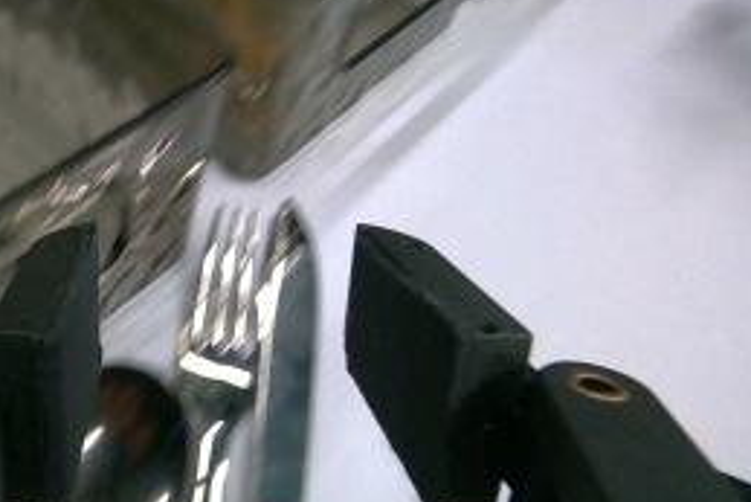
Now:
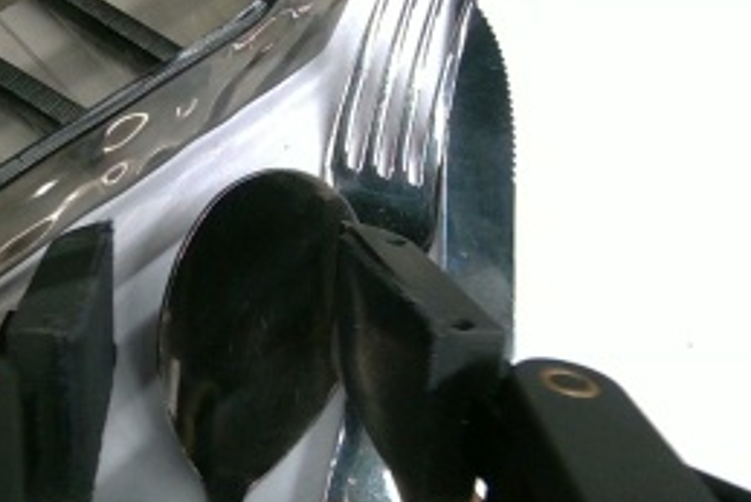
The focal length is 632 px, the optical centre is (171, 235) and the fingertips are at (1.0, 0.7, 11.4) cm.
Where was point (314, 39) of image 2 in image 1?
[173, 250]
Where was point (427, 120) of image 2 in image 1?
[254, 312]
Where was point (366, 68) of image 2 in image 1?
[210, 278]
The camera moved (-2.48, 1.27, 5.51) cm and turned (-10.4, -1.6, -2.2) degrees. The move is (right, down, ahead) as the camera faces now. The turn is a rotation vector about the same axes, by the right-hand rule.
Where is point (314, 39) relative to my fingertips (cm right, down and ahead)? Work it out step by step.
Match in image 1: (173, 250)
Lens distortion: small
With the camera's turn undone = (173, 250) rotated by (10.4, 1.6, 2.2) degrees = (192, 135)
Disparity in x = 192 - 314 = -122 px
Pixels from centre = 192 - 171 = 21 px
Depth = (focal length * move right - pixels from centre * move ahead) / disparity = (632 * (-2.48) - 21 * 5.51) / (-122) = (-1567.36 - 115.71) / (-122) = -1683.07 / (-122) = 13.8 cm
Right of the camera = (x - centre x) * depth / focal length = (314 - 171) * 13.8 / 632 = 3.1 cm
Down from the camera = (y - centre y) * depth / focal length = (39 - 235) * 13.8 / 632 = -4.3 cm
Offset = (right, down, depth) - fingertips = (3.1, -4.3, 13.8) - (1.0, 0.7, 11.4) = (2.1, -5.0, 2.4) cm
Between the fingers? no
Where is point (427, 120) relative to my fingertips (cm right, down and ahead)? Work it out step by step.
Match in image 1: (254, 312)
Lens distortion: small
With the camera's turn undone = (254, 312) rotated by (10.4, 1.6, 2.2) degrees = (271, 200)
Disparity in x = 271 - 427 = -156 px
Pixels from centre = 271 - 171 = 100 px
Depth = (focal length * move right - pixels from centre * move ahead) / disparity = (632 * (-2.48) - 100 * 5.51) / (-156) = (-1567.36 - 551) / (-156) = -2118.36 / (-156) = 13.6 cm
Right of the camera = (x - centre x) * depth / focal length = (427 - 171) * 13.6 / 632 = 5.5 cm
Down from the camera = (y - centre y) * depth / focal length = (120 - 235) * 13.6 / 632 = -2.5 cm
Offset = (right, down, depth) - fingertips = (5.5, -2.5, 13.6) - (1.0, 0.7, 11.4) = (4.5, -3.2, 2.2) cm
Between the fingers? no
